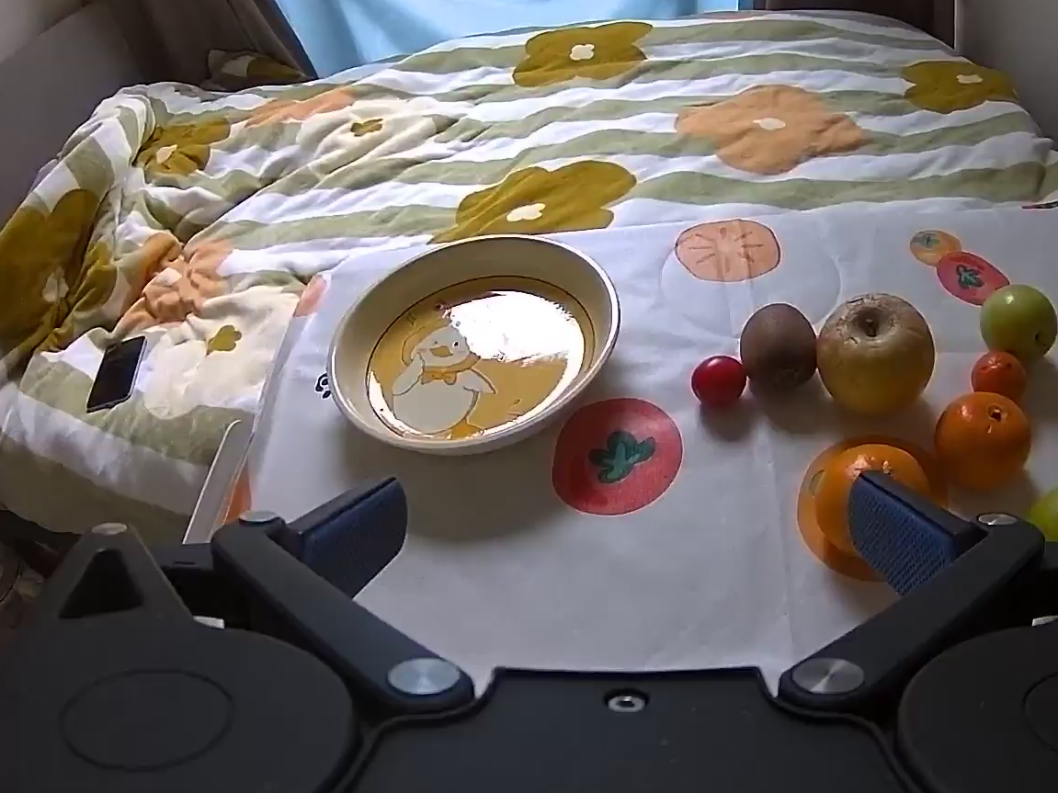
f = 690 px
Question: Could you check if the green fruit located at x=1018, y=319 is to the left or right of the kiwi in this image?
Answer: right

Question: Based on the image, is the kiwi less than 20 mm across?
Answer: nope

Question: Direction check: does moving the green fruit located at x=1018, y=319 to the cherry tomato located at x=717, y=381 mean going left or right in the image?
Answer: left

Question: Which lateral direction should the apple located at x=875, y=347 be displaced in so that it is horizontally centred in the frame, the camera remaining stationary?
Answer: left

